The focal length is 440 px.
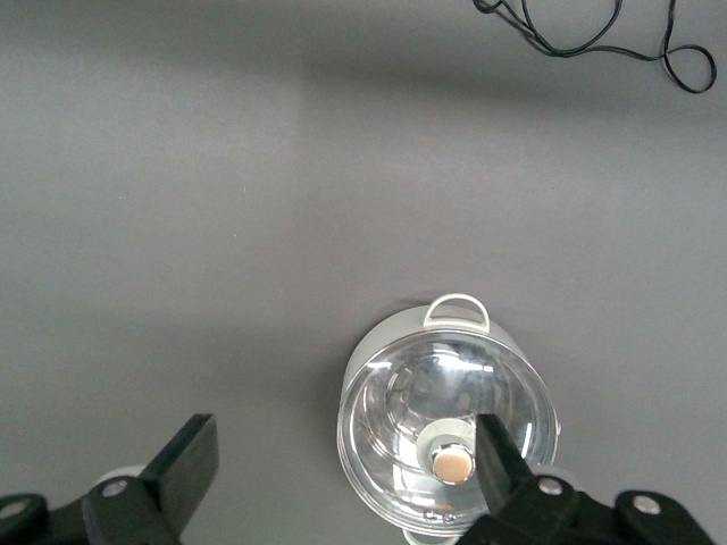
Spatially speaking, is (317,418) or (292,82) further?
(317,418)

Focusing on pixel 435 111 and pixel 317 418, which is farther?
pixel 317 418

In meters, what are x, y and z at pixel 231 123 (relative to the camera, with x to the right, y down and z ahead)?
(-0.177, -0.197, 0.571)

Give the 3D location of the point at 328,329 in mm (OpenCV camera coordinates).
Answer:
(-52, 76, 603)

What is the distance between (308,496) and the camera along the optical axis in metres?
0.637

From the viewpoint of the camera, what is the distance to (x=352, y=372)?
1.660 ft

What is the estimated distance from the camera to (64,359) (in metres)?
0.620

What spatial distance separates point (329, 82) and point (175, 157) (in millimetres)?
226

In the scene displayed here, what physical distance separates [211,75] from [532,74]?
410mm

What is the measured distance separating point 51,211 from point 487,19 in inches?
24.73

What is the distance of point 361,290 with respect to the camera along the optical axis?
594 millimetres

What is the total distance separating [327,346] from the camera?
60.6cm

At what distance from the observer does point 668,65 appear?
0.545 meters

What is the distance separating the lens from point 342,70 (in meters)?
0.559

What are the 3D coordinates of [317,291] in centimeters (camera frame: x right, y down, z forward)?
(-6.7, 2.3, 59.6)

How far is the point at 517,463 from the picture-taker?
0.115 metres

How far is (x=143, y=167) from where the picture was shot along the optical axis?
1.908 ft

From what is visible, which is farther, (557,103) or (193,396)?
(193,396)

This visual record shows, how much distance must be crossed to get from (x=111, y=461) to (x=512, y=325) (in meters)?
0.609

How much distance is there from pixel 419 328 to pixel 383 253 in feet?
0.477

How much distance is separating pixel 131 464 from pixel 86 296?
254 millimetres
